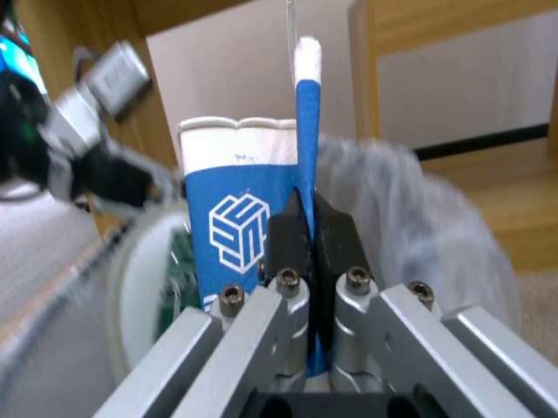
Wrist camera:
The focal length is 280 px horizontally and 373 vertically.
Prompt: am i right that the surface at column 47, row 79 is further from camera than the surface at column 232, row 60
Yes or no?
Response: No.

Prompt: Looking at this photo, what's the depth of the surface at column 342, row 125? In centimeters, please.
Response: 111.0 centimeters.

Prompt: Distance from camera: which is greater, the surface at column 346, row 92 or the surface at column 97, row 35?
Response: The surface at column 346, row 92.

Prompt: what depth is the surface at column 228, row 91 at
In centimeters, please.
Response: 111.4 centimeters.

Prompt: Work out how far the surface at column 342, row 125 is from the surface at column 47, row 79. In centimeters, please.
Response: 89.6 centimeters.

